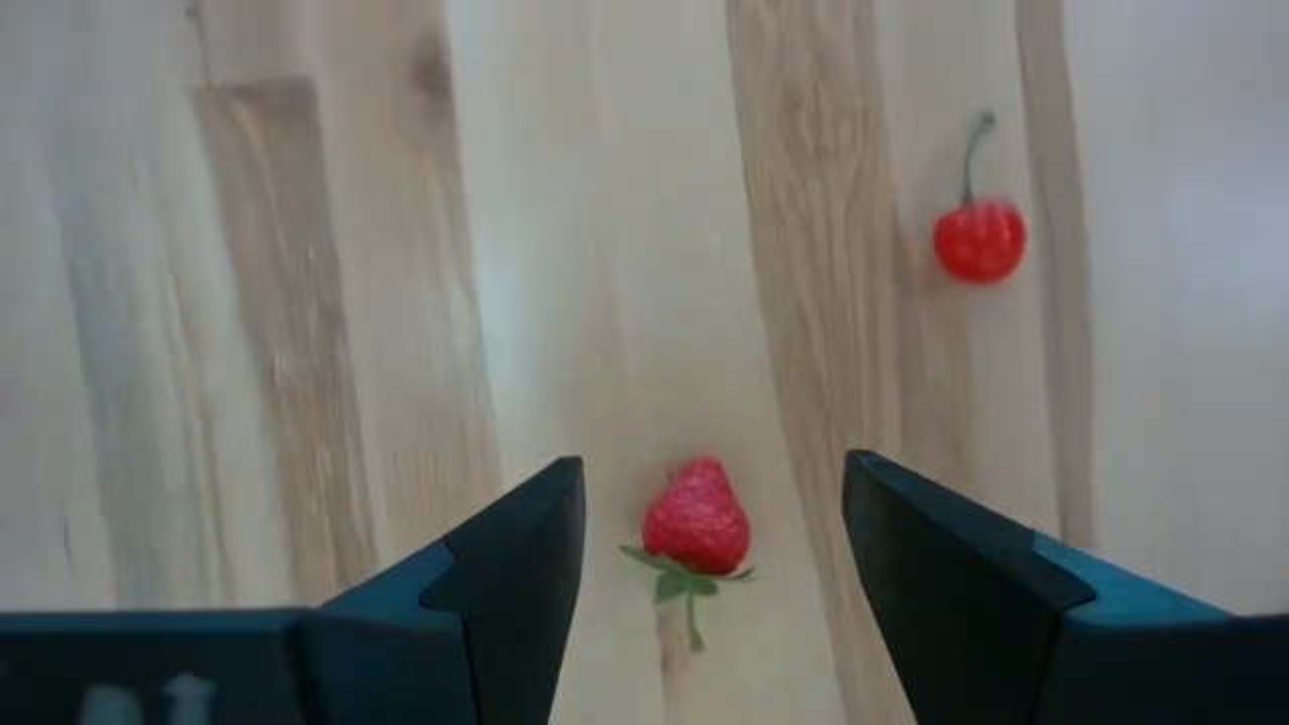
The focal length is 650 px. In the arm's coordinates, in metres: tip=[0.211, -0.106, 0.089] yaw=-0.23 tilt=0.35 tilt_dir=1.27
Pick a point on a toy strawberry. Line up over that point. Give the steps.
Toy strawberry: at (695, 518)
Where the gripper would land: (675, 430)
Error right in the picture ~ 0.005 m
Error up in the picture ~ -0.026 m
Picture right, in the arm's axes = (cos(yaw), sin(yaw)) = (cos(-0.23), sin(-0.23)) = (0.974, -0.228)
Picture up, in the arm's axes = (-sin(yaw), cos(yaw)) = (0.228, 0.974)
Move = error right * picture right + error up * picture up = 0.005 * (0.974, -0.228) + (-0.026) * (0.228, 0.974) = (-0.001, -0.026) m
Target = tip + move = (0.211, -0.106) + (-0.001, -0.026) = (0.210, -0.132) m
Length of the move = sqrt((-0.001)**2 + (-0.026)**2) = 0.026 m
Lined up before the move (within 0.02 m)? 0.026 >= 0.02, so no
